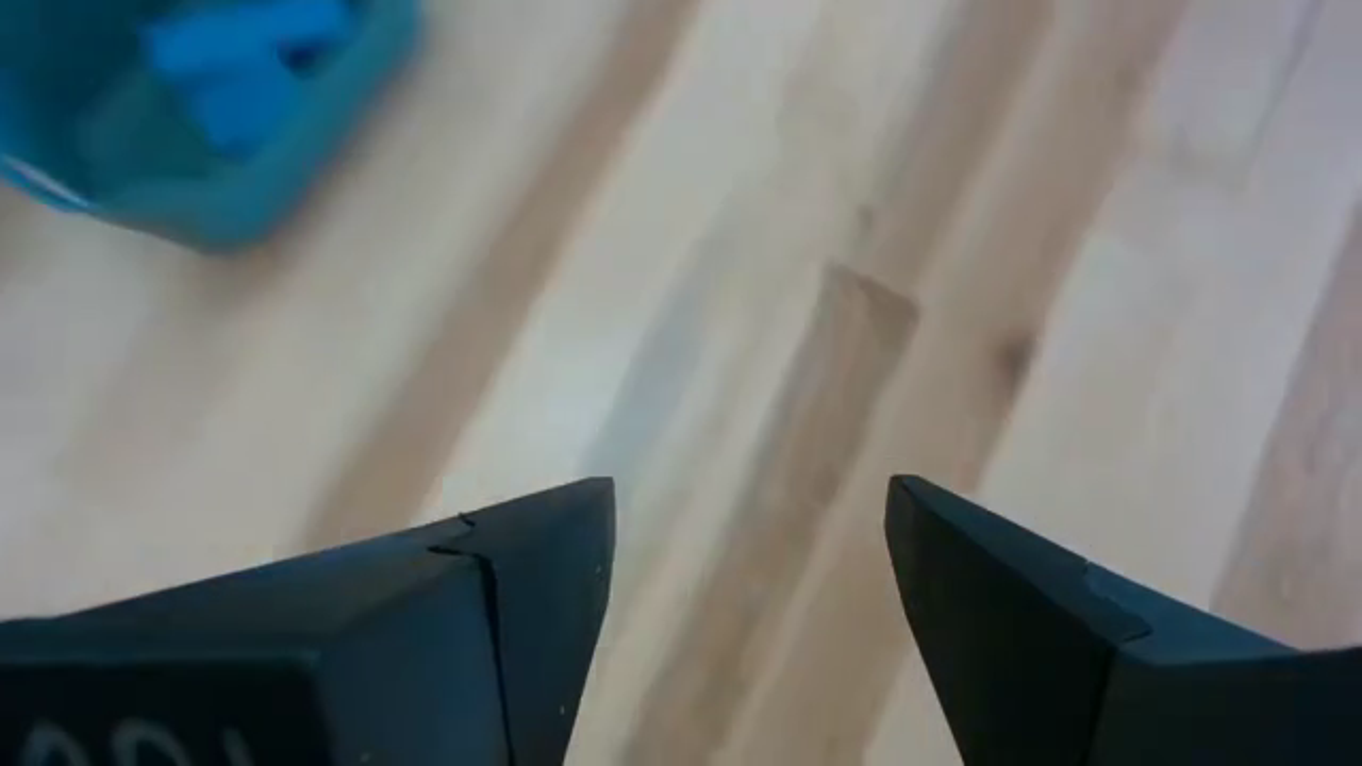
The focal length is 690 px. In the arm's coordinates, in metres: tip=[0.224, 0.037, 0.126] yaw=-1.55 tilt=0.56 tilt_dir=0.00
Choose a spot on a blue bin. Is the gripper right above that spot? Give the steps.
Blue bin: pixel (107, 152)
Going straight down, the gripper lands at: (715, 527)
Error right in the image: about -0.230 m
Error up in the image: about 0.141 m
Image right, in the arm's axes = (cos(yaw), sin(yaw)) = (cos(-1.55), sin(-1.55)) = (0.021, -1.000)
Image up, in the arm's axes = (-sin(yaw), cos(yaw)) = (1.000, 0.021)
Move = error right * image right + error up * image up = -0.230 * (0.021, -1.000) + 0.141 * (1.000, 0.021) = (0.136, 0.233) m
New position = tip + move = (0.224, 0.037) + (0.136, 0.233) = (0.360, 0.270) m
Length of the move = sqrt(0.136^2 + 0.233^2) = 0.270 m
Lined up (within 0.02 m)? 0.270 >= 0.02, so no
